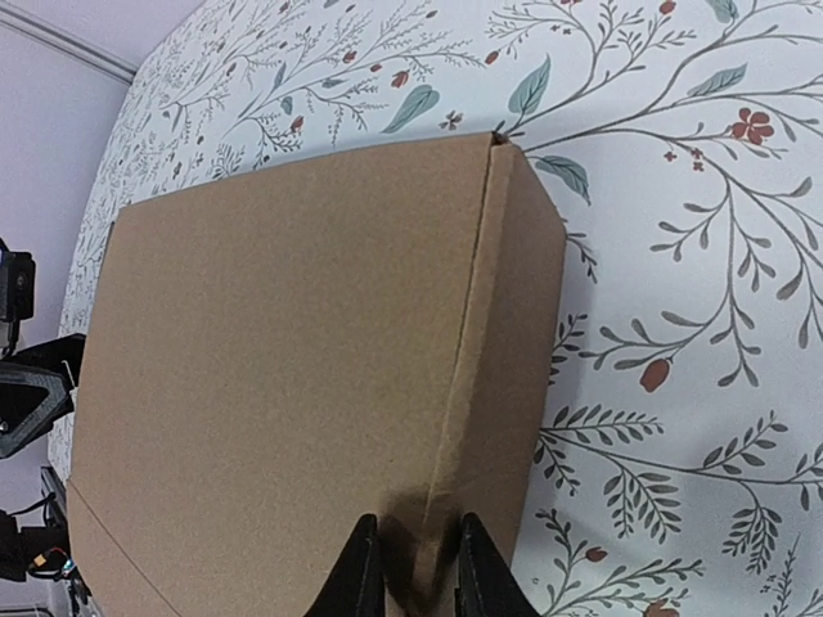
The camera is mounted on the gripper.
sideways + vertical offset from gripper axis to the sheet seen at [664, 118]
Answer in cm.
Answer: 9.0 cm to the right, 9.4 cm up
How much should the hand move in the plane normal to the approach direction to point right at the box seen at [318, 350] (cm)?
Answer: 2.7 cm to the left, 2.7 cm up
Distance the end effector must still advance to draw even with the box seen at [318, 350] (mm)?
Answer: 38 mm
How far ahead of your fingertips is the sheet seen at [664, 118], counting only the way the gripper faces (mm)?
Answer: 84 mm
